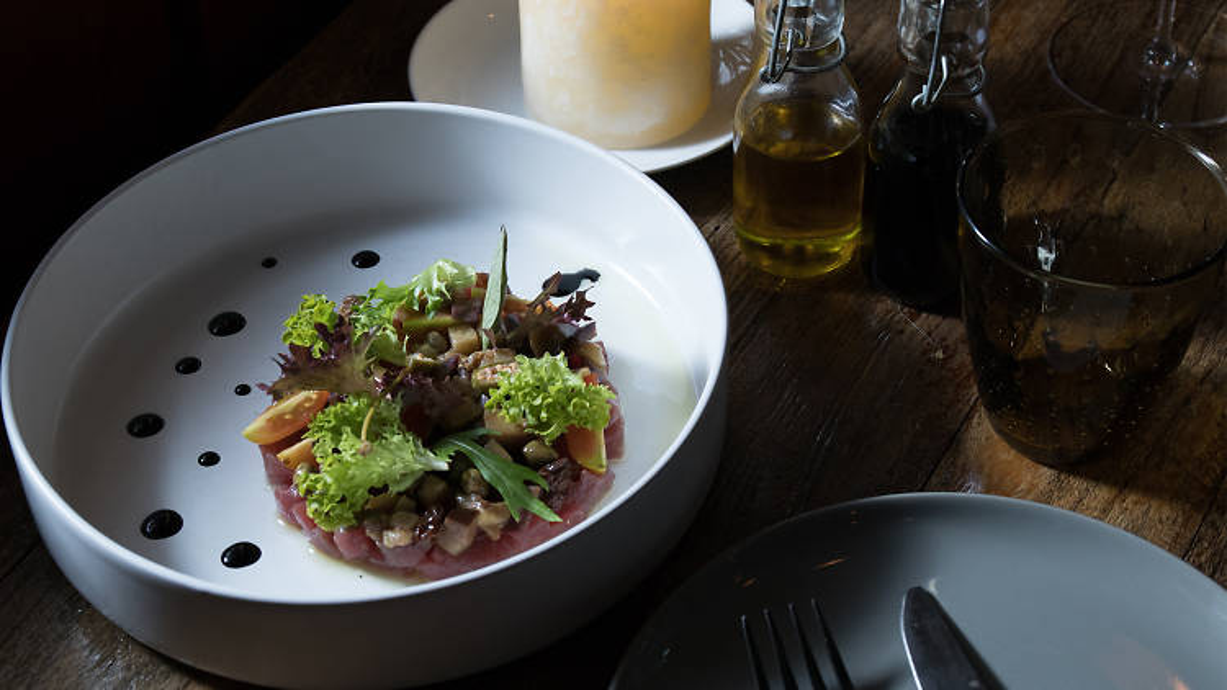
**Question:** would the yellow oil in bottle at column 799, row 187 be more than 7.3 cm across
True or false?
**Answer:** False

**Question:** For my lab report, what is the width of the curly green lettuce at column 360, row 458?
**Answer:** Probably around 3.9 cm.

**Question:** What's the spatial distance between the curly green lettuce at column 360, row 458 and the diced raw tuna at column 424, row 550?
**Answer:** Best guess: 3.4 cm.

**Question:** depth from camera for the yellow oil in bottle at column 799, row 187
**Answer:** The camera is 72.3 cm from the yellow oil in bottle at column 799, row 187.

